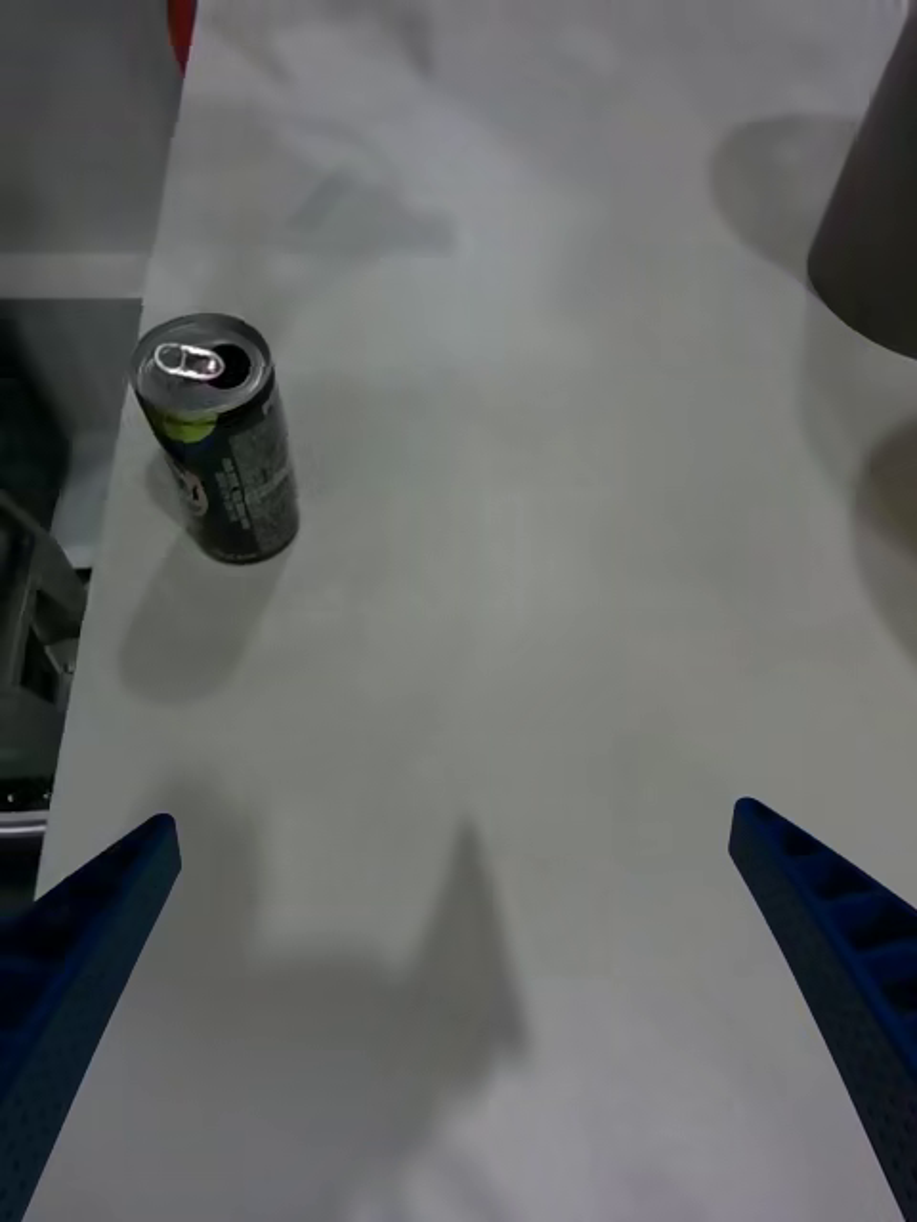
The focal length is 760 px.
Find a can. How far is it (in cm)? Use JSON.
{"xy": [214, 401], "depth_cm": 26.8}
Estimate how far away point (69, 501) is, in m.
1.307
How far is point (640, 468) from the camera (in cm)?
40.3
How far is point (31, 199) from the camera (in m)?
1.056
